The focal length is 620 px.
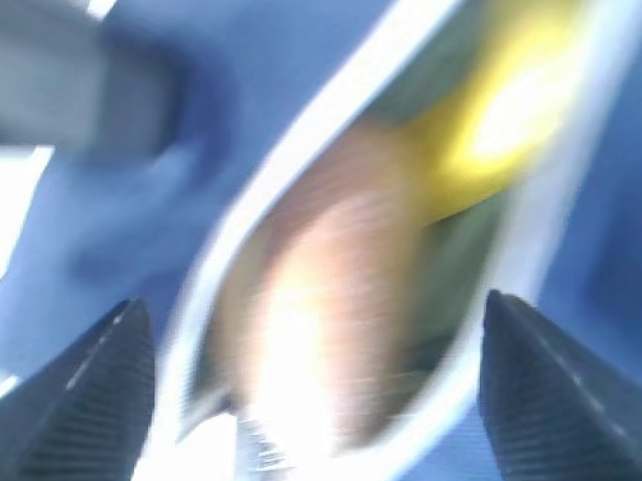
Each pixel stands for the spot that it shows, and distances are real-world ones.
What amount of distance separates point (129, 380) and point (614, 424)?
0.241 ft

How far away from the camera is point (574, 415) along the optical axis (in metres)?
0.084

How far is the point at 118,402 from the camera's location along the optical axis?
102 mm

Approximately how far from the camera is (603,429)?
0.256ft

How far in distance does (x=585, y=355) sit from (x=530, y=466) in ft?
0.064

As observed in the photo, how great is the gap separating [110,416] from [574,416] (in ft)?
0.222

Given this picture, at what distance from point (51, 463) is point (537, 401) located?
67 mm

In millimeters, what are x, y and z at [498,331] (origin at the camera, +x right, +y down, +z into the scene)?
(31, 16, 110)

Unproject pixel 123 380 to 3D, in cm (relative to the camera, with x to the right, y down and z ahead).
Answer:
(-3.2, 2.3, 10.3)

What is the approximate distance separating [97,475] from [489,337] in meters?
0.068

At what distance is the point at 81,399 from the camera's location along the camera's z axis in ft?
0.290

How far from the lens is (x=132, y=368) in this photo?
10.7cm

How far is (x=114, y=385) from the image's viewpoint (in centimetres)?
10.0

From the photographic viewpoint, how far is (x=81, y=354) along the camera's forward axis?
0.314 ft

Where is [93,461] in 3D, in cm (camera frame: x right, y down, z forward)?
(-3.3, 3.2, 9.4)

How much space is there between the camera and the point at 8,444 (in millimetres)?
74

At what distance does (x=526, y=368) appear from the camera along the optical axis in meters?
0.099
